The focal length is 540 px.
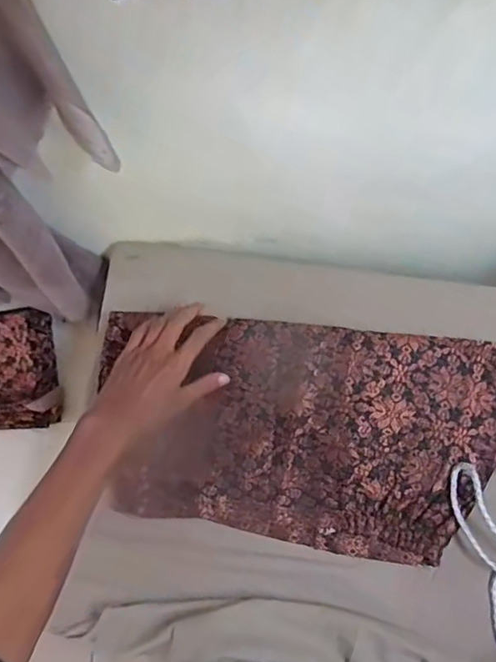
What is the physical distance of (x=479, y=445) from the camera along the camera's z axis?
588 mm

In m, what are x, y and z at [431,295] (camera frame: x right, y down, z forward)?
(0.251, -0.042, 0.720)

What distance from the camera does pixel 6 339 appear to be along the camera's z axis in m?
0.84

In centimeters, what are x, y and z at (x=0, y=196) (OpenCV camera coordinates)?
(-22.9, -11.9, 55.8)

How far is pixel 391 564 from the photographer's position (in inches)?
22.11

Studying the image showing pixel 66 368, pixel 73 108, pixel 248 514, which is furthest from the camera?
pixel 66 368

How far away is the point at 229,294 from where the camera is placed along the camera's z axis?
2.595 ft

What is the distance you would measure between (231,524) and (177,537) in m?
0.06

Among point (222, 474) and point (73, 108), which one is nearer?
point (73, 108)

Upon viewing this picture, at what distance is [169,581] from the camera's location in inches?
23.34

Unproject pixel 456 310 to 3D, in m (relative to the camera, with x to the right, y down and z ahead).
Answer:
(0.280, -0.022, 0.703)

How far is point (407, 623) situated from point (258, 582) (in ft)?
0.56

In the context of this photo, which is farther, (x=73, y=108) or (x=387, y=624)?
(x=387, y=624)

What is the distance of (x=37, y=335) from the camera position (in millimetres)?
833

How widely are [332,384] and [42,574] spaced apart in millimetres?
359

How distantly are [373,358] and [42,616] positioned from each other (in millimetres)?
429

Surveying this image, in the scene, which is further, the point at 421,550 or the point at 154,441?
the point at 154,441

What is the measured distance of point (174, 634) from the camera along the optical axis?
1.755 ft

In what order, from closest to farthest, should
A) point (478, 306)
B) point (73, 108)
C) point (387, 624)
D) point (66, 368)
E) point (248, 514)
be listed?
1. point (73, 108)
2. point (387, 624)
3. point (248, 514)
4. point (478, 306)
5. point (66, 368)

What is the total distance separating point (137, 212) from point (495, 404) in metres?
0.49

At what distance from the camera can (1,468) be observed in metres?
0.87

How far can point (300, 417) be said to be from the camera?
2.038 feet

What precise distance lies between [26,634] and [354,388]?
0.41 meters
